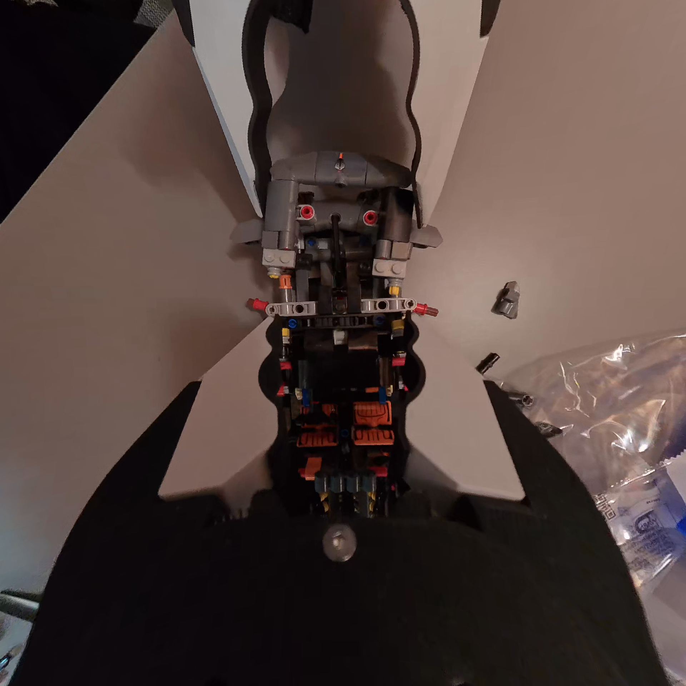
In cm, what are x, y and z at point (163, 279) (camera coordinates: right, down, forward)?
(-12.2, -4.3, 19.6)

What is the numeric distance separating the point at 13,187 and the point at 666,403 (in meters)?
0.528

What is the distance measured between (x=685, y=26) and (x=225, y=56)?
0.268 meters

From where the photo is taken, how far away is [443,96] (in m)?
0.100

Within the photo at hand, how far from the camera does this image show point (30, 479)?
21.3 cm

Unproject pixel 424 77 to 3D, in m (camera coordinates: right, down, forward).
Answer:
(0.028, -0.090, 0.097)

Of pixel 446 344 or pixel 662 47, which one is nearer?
pixel 446 344

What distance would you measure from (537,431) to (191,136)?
243mm

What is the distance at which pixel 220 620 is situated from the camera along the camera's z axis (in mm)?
41

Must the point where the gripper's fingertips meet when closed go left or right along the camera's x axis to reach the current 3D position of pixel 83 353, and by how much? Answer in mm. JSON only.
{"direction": "left", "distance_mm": 183}

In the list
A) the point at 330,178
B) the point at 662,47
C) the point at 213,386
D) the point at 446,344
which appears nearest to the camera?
the point at 213,386

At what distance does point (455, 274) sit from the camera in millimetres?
189

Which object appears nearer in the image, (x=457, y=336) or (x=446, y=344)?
(x=446, y=344)

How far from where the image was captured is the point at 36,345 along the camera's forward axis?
0.203m

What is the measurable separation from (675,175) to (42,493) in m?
0.481

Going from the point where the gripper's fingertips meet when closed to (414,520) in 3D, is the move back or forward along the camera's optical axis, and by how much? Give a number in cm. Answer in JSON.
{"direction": "back", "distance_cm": 10.0}

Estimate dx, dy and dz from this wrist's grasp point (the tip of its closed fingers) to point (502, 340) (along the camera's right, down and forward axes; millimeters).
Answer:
(106, 13, 40)

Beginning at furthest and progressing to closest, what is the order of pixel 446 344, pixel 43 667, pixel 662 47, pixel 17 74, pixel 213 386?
pixel 17 74 > pixel 662 47 > pixel 446 344 > pixel 213 386 > pixel 43 667

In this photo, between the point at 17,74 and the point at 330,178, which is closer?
the point at 330,178

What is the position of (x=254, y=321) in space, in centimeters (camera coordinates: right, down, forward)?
(-6.0, -1.5, 19.7)

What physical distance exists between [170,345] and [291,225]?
127mm

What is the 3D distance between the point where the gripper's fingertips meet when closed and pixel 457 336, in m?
0.087

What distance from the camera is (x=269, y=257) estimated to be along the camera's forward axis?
0.142 metres

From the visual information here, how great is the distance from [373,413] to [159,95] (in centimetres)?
24.1

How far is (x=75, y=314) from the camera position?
20.0 centimetres

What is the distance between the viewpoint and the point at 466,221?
0.186 meters

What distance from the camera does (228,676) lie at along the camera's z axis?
1.45 inches
